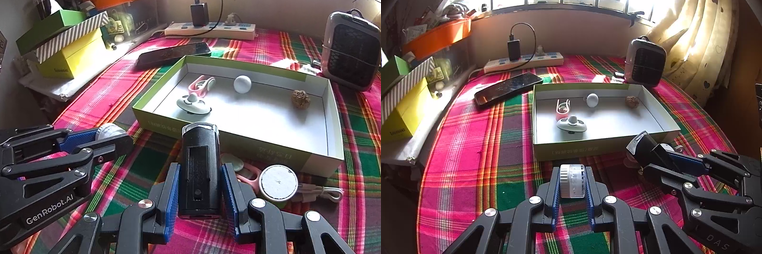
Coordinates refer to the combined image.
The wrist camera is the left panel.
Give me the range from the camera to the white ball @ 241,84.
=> Approx. 0.25 m
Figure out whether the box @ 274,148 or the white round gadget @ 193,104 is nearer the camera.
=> The box
